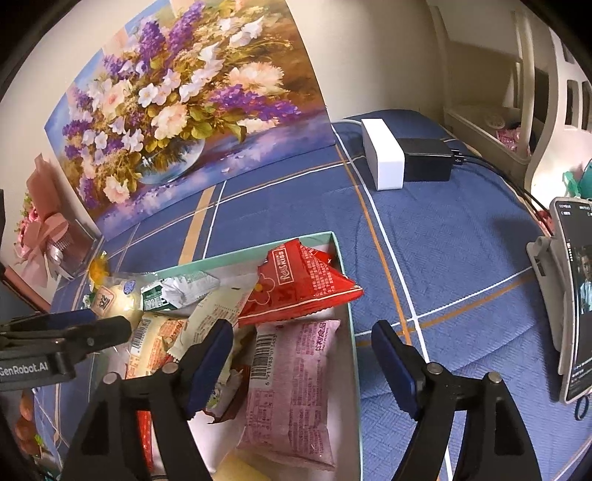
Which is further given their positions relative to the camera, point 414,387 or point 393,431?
point 393,431

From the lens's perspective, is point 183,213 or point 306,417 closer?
point 306,417

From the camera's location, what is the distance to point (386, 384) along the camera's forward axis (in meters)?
0.127

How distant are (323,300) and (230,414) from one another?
0.109 meters

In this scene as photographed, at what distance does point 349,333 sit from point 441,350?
7.0 centimetres

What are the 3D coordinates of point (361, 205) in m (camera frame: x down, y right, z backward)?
(-0.058, 0.065, -0.226)

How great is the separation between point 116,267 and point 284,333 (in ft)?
1.321

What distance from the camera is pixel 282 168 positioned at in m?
0.317

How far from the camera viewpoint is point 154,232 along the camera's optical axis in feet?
1.132

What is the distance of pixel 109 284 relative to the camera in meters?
0.177

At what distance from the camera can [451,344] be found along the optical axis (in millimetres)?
126

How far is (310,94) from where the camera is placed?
26.4cm

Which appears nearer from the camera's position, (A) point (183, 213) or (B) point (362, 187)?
(B) point (362, 187)

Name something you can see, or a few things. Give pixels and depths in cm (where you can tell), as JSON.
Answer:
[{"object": "phone", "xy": [577, 292]}, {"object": "pink pack", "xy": [292, 392], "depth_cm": 10.9}, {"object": "red triangular packet", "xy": [299, 289], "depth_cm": 13.0}]

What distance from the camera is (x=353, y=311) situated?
165 millimetres

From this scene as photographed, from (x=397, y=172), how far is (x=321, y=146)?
0.159 metres

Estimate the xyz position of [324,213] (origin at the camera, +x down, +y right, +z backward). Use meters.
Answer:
(-0.049, 0.027, -0.235)

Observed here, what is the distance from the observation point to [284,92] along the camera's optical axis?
0.261 m
